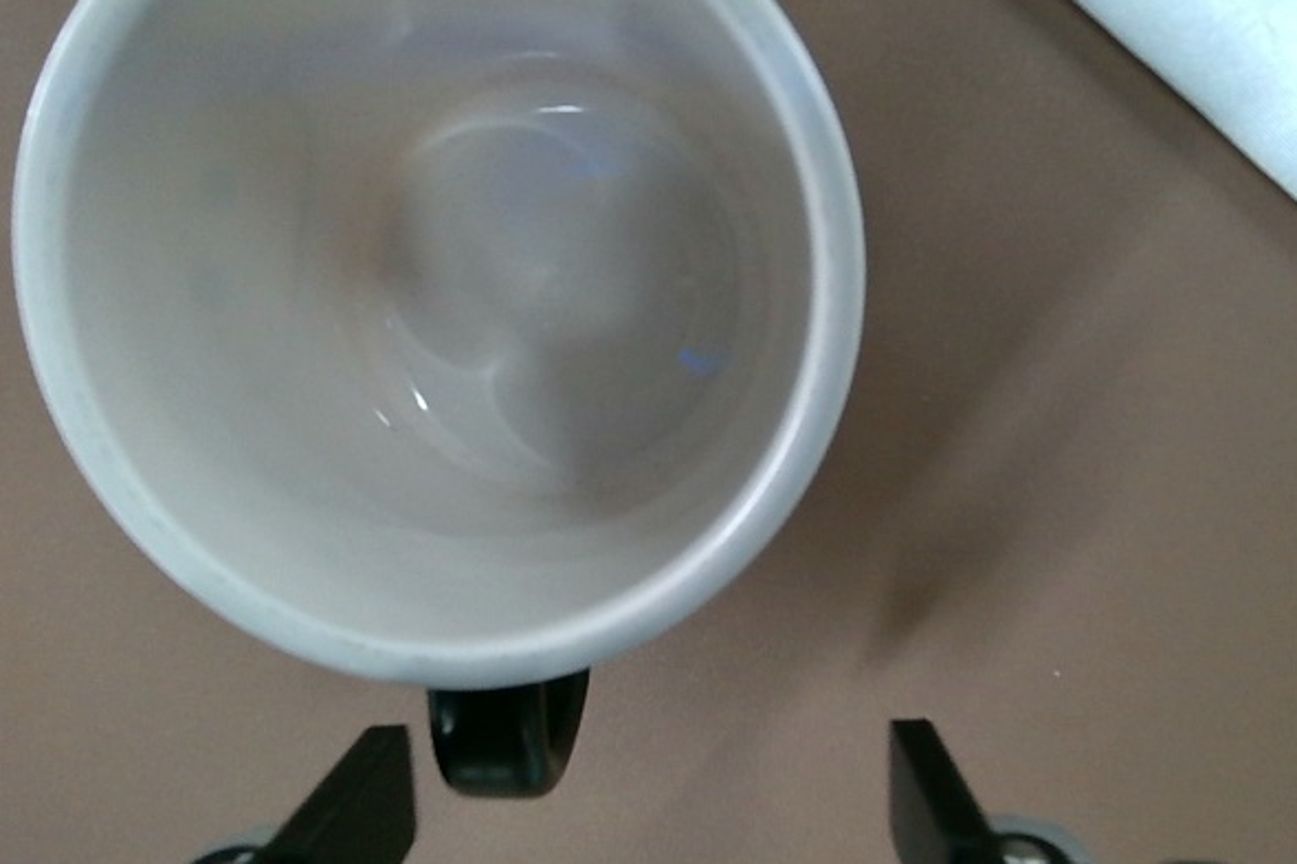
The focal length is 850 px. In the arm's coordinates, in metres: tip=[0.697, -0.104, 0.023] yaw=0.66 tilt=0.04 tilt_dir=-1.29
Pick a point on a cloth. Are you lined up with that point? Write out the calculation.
Cloth: pixel (1254, 58)
Spot straight below the gripper: (660, 681)
Offset right in the picture ≈ 0.125 m
Offset up in the picture ≈ 0.133 m
Picture right, in the arm's axes = (cos(yaw), sin(yaw)) = (cos(0.66), sin(0.66)) = (0.790, 0.613)
Picture up, in the arm's axes = (-sin(yaw), cos(yaw)) = (-0.613, 0.790)
Move = offset right × picture right + offset up × picture up = 0.125 × (0.790, 0.613) + 0.133 × (-0.613, 0.790) = (0.017, 0.182) m
Target = tip + move = (0.697, -0.104) + (0.017, 0.182) = (0.714, 0.078) m
Distance to move = √(0.017² + 0.182²) = 0.183 m
Lined up (within 0.02 m)? 0.183 ≥ 0.02, so no
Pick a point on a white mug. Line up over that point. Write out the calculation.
White mug: pixel (427, 275)
Spot straight below the gripper: (660, 681)
Offset right in the picture ≈ -0.046 m
Offset up in the picture ≈ 0.090 m
Picture right, in the arm's axes = (cos(yaw), sin(yaw)) = (cos(0.66), sin(0.66)) = (0.790, 0.613)
Picture up, in the arm's axes = (-sin(yaw), cos(yaw)) = (-0.613, 0.790)
Move = offset right × picture right + offset up × picture up = -0.046 × (0.790, 0.613) + 0.090 × (-0.613, 0.790) = (-0.092, 0.043) m
Target = tip + move = (0.697, -0.104) + (-0.092, 0.043) = (0.605, -0.061) m
Distance to move = √((-0.092)² + 0.043²) = 0.102 m
Lined up before the move (within 0.02 m)? 0.102 ≥ 0.02, so no
